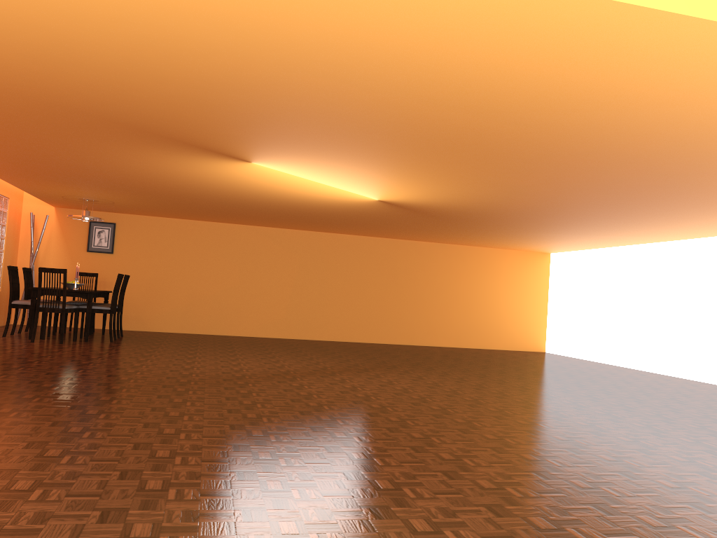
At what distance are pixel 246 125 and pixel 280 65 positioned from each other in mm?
1107

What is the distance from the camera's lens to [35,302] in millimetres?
6870

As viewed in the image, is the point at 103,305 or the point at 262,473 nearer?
the point at 262,473

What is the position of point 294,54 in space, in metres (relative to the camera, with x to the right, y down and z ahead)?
(-0.27, -0.91, 2.64)

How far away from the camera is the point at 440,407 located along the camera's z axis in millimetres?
4231

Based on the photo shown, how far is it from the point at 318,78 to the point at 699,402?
179 inches

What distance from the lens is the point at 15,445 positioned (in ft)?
8.36

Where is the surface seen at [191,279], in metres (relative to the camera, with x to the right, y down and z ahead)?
(-2.53, 0.16, 9.39)

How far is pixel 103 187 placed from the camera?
6750 millimetres

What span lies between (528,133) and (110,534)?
2915mm

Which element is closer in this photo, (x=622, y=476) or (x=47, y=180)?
(x=622, y=476)

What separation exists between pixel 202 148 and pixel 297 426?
226cm

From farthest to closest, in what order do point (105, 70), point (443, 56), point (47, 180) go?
1. point (47, 180)
2. point (105, 70)
3. point (443, 56)

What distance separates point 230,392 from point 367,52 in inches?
101

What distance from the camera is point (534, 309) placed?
1070 centimetres

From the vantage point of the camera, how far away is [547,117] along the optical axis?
10.7 ft

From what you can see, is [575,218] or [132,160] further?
[575,218]

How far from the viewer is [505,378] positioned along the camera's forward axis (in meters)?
6.25

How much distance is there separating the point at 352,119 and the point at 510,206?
3.04 m

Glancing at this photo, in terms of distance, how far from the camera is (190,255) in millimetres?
9393

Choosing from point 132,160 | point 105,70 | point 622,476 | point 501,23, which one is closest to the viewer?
point 501,23

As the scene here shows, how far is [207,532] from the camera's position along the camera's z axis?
5.86 ft

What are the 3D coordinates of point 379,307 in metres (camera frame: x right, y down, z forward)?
(0.35, 0.62, 10.06)
